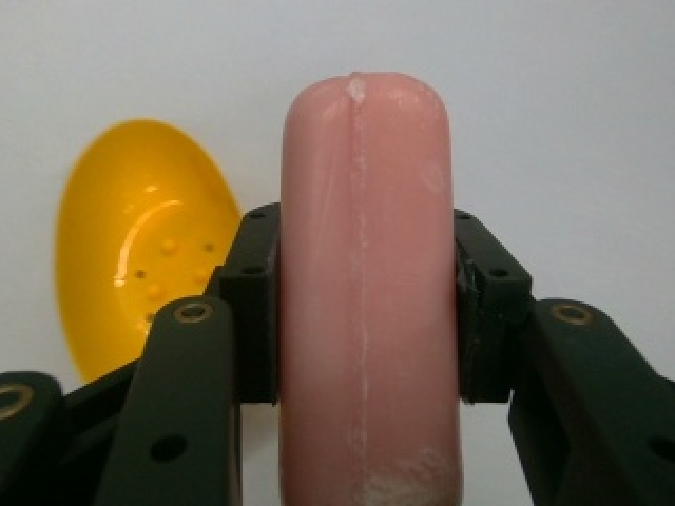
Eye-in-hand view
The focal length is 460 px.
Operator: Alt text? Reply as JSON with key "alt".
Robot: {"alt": "A black gripper holding a rounded pink bar, with a yellow oval dish on a pale surface behind it"}
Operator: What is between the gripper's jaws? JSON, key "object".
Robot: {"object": "a rounded pink bar with a seam down it"}
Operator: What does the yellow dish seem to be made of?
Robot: Shiny plastic
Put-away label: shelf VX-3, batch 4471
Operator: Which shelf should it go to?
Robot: VX-3
Operator: Is it more than 0.04 meters from the camera to pixel x=496, y=386?
Robot: Yep.
